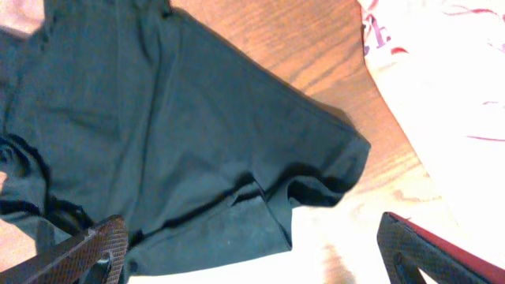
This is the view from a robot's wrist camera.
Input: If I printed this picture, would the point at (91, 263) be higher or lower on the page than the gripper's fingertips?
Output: Lower.
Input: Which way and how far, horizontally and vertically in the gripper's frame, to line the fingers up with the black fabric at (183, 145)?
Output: 0.097 metres left, 0.086 metres down.
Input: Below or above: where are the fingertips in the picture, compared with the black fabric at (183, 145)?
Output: Below.
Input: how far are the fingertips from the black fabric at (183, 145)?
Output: 0.287 metres.
